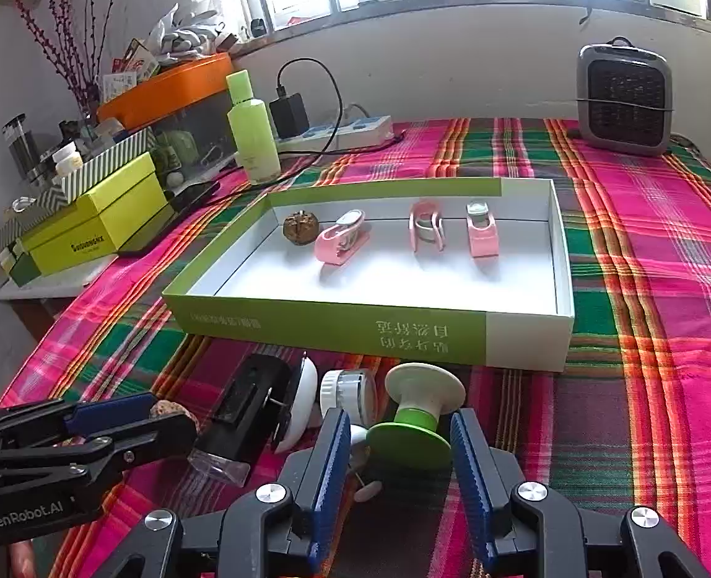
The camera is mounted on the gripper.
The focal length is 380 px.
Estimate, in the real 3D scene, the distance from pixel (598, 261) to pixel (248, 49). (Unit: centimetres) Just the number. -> 75.8
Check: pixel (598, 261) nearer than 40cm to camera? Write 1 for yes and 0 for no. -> 1
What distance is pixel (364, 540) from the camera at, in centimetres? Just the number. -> 12.2
